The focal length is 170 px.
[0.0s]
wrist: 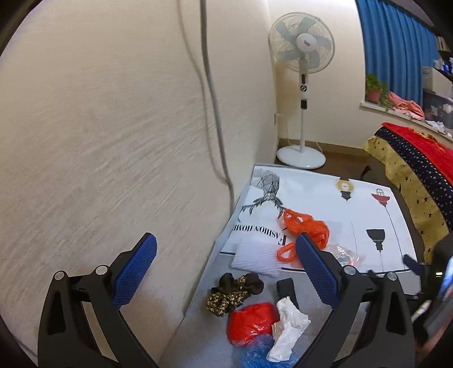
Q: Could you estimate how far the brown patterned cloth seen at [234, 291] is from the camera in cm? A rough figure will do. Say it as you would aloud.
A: Twenty-three centimetres
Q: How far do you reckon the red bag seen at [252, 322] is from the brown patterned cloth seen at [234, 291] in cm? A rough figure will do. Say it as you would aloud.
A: Six centimetres
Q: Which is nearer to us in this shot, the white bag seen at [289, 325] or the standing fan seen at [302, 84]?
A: The white bag
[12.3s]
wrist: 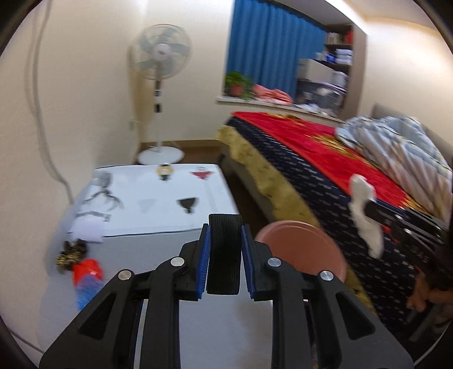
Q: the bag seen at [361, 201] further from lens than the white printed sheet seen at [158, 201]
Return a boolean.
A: False
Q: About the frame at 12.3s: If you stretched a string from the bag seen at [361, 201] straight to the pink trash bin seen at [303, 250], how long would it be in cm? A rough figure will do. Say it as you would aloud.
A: Thirty-eight centimetres
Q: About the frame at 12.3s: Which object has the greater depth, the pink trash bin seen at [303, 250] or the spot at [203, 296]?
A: The pink trash bin seen at [303, 250]
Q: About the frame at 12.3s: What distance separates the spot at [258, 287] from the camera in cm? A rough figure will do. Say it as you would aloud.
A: Six centimetres
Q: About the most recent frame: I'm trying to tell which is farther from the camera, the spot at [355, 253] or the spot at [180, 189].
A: The spot at [180, 189]
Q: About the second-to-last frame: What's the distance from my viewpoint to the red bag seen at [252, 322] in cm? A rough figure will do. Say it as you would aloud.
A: Nineteen centimetres
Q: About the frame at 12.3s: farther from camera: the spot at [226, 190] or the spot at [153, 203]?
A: The spot at [226, 190]
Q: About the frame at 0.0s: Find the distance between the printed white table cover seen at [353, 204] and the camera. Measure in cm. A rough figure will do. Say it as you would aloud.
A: Thirty-eight centimetres
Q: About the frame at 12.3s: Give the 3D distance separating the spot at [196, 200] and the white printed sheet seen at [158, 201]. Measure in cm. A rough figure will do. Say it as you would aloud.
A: Eleven centimetres
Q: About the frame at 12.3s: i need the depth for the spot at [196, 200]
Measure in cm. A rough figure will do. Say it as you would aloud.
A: Forty-nine centimetres
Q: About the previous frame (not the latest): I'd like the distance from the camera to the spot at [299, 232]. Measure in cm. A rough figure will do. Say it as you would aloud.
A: Thirty-two centimetres
